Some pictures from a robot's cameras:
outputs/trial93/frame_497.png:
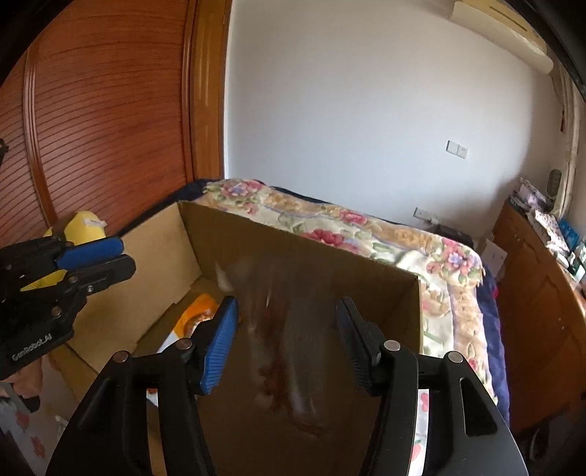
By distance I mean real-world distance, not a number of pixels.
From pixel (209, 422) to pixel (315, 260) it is twenty-one centimetres.
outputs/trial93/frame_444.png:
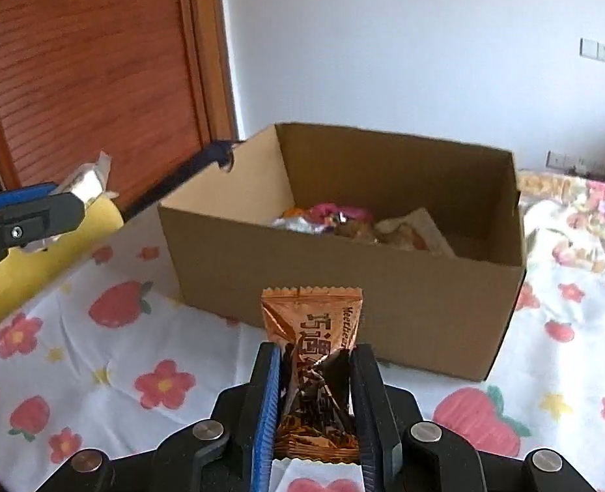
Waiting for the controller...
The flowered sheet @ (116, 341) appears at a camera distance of thirty-six centimetres.
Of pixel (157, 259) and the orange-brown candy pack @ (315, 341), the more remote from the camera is pixel (157, 259).
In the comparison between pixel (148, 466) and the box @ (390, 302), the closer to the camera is pixel (148, 466).
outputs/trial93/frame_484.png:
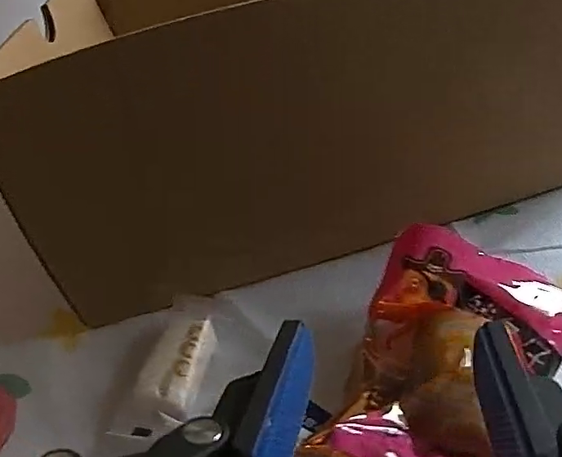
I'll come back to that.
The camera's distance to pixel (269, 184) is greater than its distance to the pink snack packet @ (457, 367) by six centimetres.
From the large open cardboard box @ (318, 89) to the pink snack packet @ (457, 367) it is ten centimetres.
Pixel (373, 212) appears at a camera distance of twenty-one centimetres.
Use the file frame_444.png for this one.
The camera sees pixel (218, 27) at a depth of one hundred eighty-nine centimetres.
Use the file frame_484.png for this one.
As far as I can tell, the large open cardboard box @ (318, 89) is seventeen centimetres from the camera.
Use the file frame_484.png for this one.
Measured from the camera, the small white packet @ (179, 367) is eighteen centimetres away.
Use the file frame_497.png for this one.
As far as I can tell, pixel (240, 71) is one hundred forty-four centimetres from the camera.
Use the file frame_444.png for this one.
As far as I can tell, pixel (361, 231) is forty-three centimetres from the camera.
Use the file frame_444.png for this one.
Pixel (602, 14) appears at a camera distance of one hundred sixteen centimetres.
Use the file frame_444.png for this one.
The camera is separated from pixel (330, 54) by one hundred eighty-seven centimetres.
